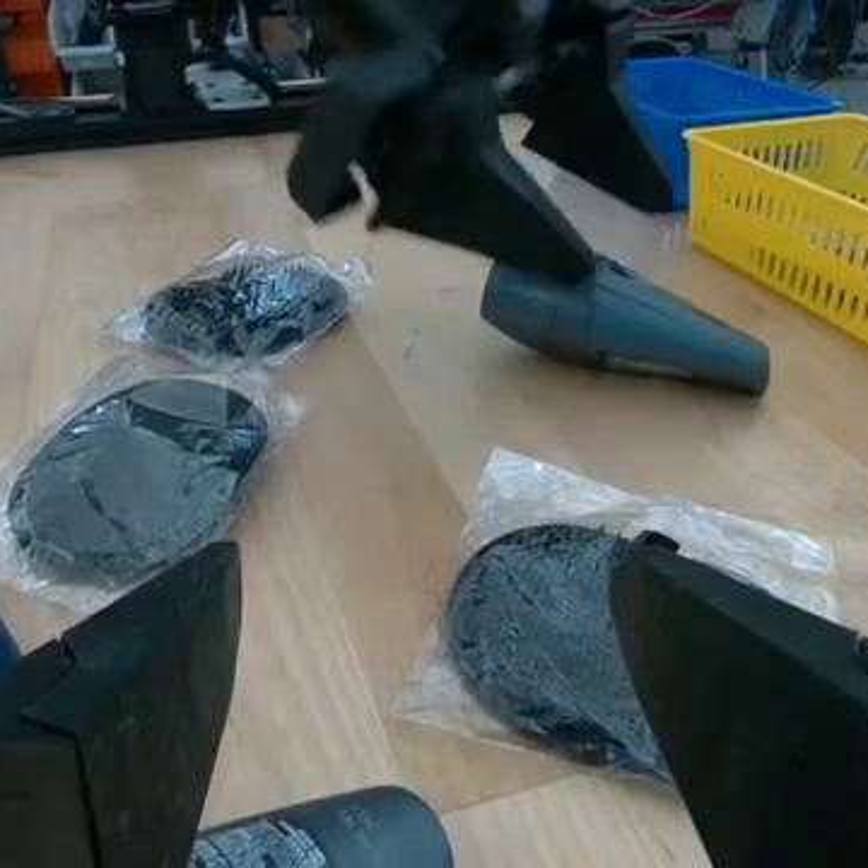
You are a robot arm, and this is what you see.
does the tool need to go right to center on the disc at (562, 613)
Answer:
Yes
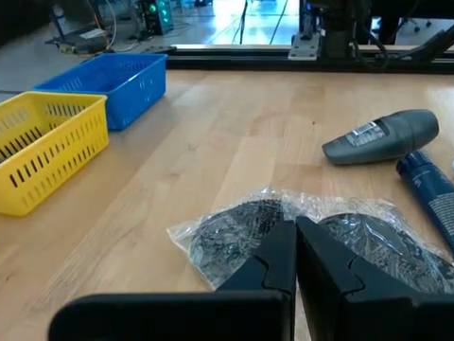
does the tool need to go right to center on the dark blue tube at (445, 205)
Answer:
Yes
